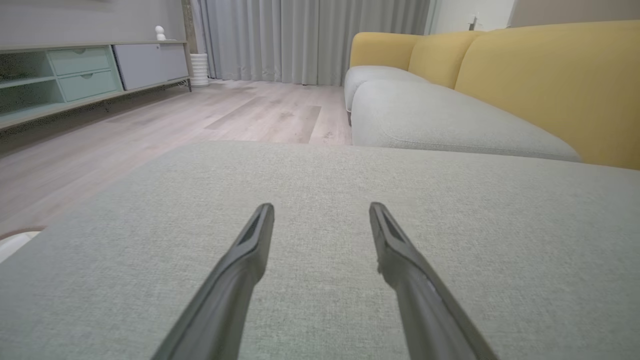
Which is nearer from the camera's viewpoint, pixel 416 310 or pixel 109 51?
pixel 416 310

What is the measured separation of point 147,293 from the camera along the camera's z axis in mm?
178

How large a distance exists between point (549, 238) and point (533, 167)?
0.675ft

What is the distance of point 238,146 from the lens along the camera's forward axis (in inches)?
17.17

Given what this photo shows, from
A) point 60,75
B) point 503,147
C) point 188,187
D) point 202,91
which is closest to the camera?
point 188,187

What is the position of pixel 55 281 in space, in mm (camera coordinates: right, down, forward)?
(-211, 72, 184)

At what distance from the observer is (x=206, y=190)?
0.955ft

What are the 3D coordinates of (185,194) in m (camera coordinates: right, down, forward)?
(-0.158, 0.003, 0.286)

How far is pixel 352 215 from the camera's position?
0.253 m

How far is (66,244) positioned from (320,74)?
3622 mm

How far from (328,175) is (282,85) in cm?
331.1

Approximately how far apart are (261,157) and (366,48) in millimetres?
2583

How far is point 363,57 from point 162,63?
75.14 inches

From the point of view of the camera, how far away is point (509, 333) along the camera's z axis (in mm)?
159

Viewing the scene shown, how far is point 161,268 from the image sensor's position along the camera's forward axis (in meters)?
0.196

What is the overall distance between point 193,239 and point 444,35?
224.3cm

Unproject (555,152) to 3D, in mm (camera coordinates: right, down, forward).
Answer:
(599, -101, 599)

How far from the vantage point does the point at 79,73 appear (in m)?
1.422

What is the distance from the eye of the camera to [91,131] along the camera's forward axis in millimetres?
1475

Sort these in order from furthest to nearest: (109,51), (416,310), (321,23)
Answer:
(321,23)
(109,51)
(416,310)

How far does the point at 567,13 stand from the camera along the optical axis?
1.041 metres

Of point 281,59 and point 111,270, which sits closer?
point 111,270
